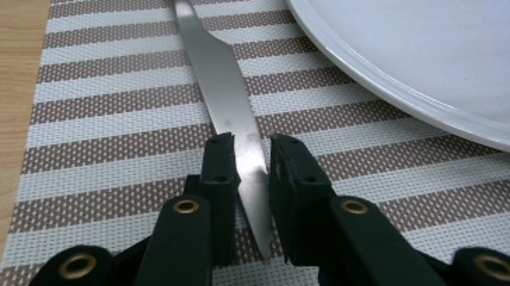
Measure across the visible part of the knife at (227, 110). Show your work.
True span ≈ 1.8 cm
Edges: (210, 117), (249, 103)
Apparent span = √((249 − 210)² + (117 − 103)²) = 41 px
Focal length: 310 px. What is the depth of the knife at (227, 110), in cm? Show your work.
Distance from the camera = focal length × true span ÷ apparent span = 310 × 1.8 ÷ 41 = 13.6 cm
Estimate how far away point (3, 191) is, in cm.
10.9
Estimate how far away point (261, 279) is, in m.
0.096
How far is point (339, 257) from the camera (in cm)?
6.5
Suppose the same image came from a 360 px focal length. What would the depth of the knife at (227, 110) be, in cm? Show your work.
Distance from the camera = focal length × true span ÷ apparent span = 360 × 1.8 ÷ 41 = 15.8 cm
